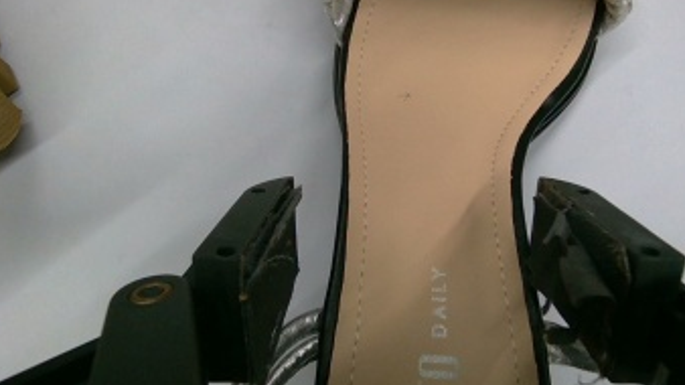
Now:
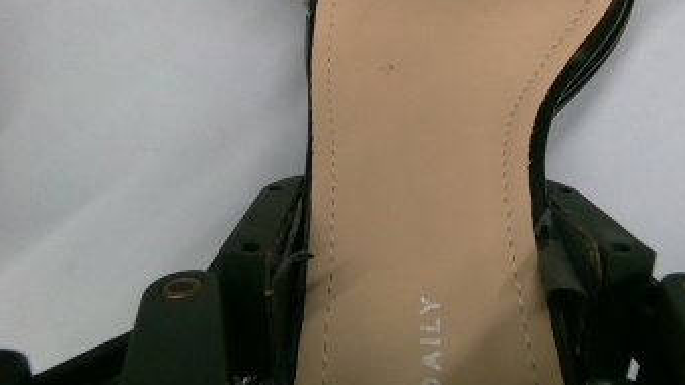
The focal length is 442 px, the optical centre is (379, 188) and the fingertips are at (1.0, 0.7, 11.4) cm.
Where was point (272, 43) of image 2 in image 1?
[303, 65]
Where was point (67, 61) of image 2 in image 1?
[118, 73]
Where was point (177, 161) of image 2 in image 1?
[218, 166]
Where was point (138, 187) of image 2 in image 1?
[183, 187]
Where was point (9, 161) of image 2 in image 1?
[63, 160]
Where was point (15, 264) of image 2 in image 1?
[68, 253]
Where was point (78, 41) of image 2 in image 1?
[128, 56]
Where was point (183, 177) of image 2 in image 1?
[223, 180]
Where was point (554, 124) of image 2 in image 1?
[530, 148]
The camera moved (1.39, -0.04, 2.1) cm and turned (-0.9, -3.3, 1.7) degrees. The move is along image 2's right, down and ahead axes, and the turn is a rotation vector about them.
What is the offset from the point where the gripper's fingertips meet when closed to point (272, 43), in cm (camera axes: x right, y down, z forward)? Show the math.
In image 1: (303, 65)
Lens distortion: small
Without the rotation = (303, 65) rotated by (0.9, 3.3, -1.7) degrees = (325, 60)
Parallax in x = 325 − 272 = 53 px
Pixels from centre = 325 − 379 = -54 px
Depth = (focal length × move right − pixels from centre × move ahead) ÷ parallax = (442 × 1.39 − (-54) × 2.1) ÷ 53 = (614.38 − (-113.4)) ÷ 53 = 727.78 ÷ 53 = 13.7 cm
Right of the camera = (x − centre x) × depth ÷ focal length = (272 − 379) × 13.7 ÷ 442 = -3.3 cm
Down from the camera = (y − centre y) × depth ÷ focal length = (43 − 188) × 13.7 ÷ 442 = -4.5 cm
Offset = (right, down, depth) − fingertips = (-3.3, -4.5, 13.7) − (1.0, 0.7, 11.4) = (-4.3, -5.2, 2.3) cm
Would the fingertips close on that exact spot? no
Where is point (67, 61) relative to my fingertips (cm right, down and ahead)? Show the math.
In image 1: (118, 73)
Lens distortion: small
Without the rotation = (118, 73) rotated by (0.9, 3.3, -1.7) degrees = (147, 77)
Parallax in x = 147 − 67 = 80 px
Pixels from centre = 147 − 379 = -232 px
Depth = (focal length × move right − pixels from centre × move ahead) ÷ parallax = (442 × 1.39 − (-232) × 2.1) ÷ 80 = (614.38 − (-487.2)) ÷ 80 = 1101.58 ÷ 80 = 13.8 cm
Right of the camera = (x − centre x) × depth ÷ focal length = (67 − 379) × 13.8 ÷ 442 = -9.7 cm
Down from the camera = (y − centre y) × depth ÷ focal length = (61 − 188) × 13.8 ÷ 442 = -4.0 cm
Offset = (right, down, depth) − fingertips = (-9.7, -4.0, 13.8) − (1.0, 0.7, 11.4) = (-10.7, -4.7, 2.4) cm
Would the fingertips close on that exact spot? no
